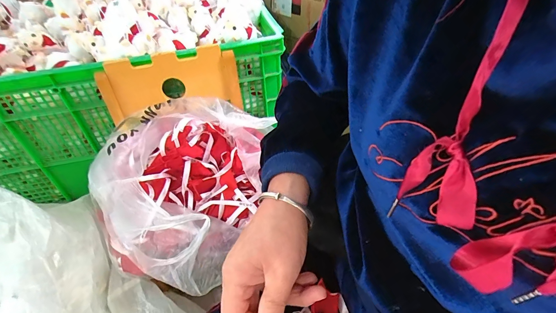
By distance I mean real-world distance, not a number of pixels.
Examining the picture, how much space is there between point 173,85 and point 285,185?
483 mm

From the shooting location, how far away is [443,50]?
0.188 meters

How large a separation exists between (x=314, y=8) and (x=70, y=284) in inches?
35.64

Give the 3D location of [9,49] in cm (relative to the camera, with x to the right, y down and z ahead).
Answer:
(-60.6, -24.2, 65.8)

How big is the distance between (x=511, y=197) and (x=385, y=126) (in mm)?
93

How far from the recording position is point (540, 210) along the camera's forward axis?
159mm

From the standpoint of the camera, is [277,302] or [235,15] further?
[235,15]

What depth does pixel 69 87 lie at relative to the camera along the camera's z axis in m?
0.610

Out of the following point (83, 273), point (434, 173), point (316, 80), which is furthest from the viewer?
point (83, 273)

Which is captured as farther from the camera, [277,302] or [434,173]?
[277,302]

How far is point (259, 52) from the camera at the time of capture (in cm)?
67.8

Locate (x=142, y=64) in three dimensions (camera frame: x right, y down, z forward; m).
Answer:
(-0.283, -0.192, 0.606)

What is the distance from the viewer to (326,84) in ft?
1.153

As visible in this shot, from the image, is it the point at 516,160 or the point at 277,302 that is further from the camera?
the point at 277,302

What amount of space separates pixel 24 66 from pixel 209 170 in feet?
1.790

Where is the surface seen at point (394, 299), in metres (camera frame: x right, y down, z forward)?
(0.103, 0.127, 0.257)

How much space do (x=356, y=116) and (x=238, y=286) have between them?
0.195 meters

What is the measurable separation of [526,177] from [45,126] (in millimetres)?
840

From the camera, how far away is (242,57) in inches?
26.42

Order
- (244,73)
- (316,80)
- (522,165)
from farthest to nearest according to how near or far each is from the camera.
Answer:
(244,73), (316,80), (522,165)

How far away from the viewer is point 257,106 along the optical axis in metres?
0.789

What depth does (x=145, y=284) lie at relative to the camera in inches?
21.80

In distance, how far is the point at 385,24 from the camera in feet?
0.777
